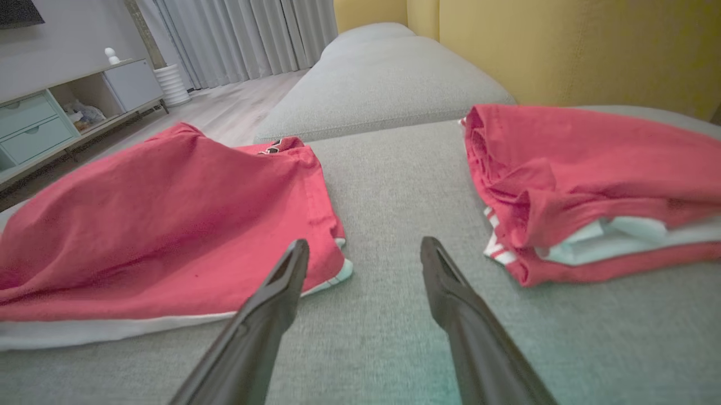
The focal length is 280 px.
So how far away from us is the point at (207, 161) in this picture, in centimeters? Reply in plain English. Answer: The distance from the camera to the point at (207, 161) is 18.9 cm.
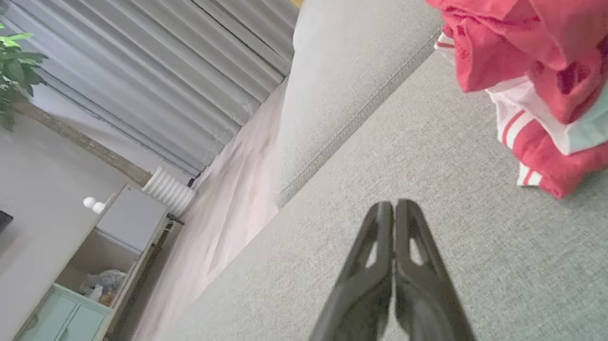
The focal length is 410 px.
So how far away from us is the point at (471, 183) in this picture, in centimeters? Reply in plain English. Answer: The distance from the camera to the point at (471, 183) is 21.1 cm.
